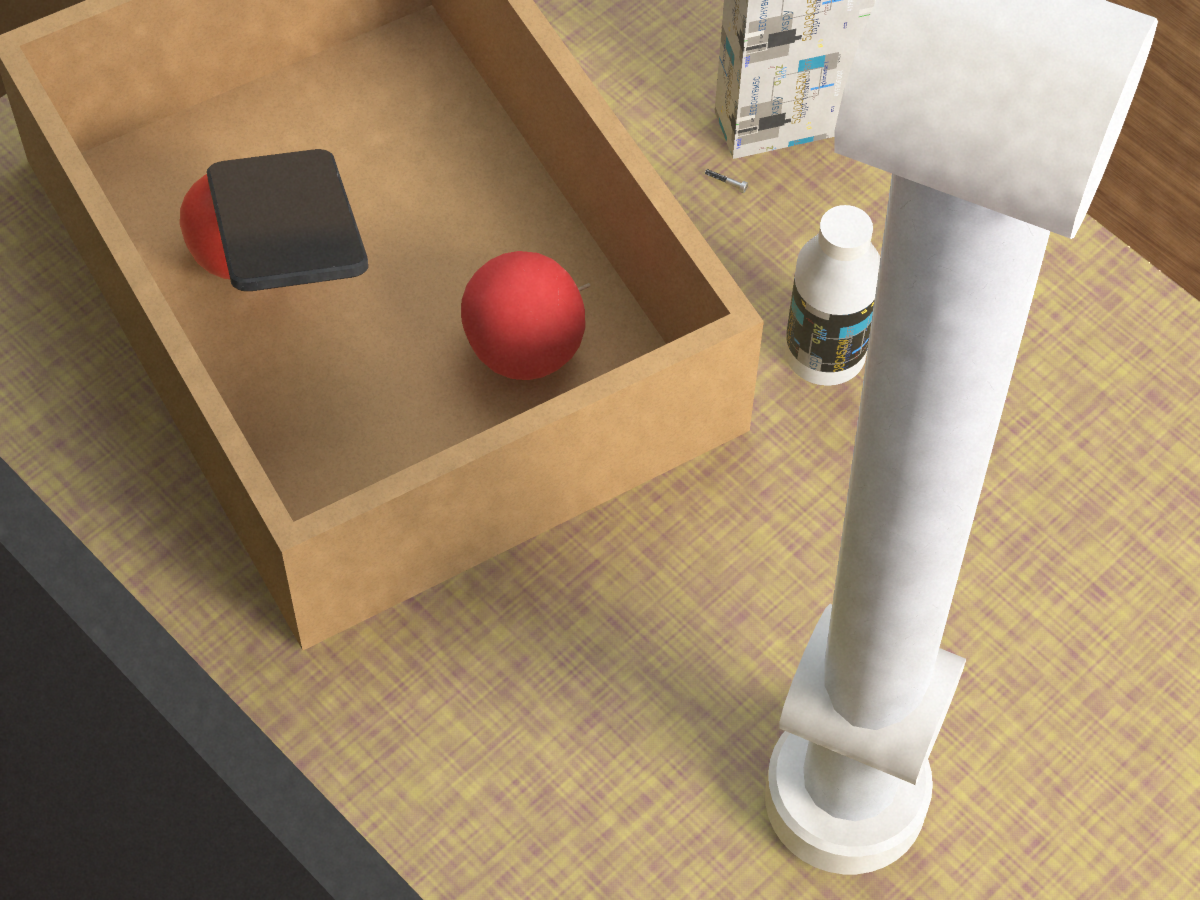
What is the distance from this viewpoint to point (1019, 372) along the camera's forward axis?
1.50 meters

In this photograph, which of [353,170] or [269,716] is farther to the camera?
[353,170]

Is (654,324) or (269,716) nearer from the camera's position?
(269,716)

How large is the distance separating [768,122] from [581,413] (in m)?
0.30

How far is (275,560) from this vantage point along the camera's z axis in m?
1.33

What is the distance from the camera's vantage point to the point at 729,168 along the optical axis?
5.170 feet

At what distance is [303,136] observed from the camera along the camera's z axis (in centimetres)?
158.1

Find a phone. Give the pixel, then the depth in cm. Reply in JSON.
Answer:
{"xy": [285, 220], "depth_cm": 141.0}

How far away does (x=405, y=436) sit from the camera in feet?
4.82

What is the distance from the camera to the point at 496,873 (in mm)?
1332

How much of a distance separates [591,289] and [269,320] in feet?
0.66

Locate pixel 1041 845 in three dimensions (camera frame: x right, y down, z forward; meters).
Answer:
(0.243, 0.218, 1.344)

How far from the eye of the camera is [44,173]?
1.52 metres

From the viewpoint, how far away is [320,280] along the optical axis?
136.0 centimetres

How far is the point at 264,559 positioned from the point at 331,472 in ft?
0.32

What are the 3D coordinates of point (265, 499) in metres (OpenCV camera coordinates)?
(-0.179, 0.027, 1.311)

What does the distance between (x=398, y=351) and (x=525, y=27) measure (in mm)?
212

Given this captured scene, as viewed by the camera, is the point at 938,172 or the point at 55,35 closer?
the point at 938,172
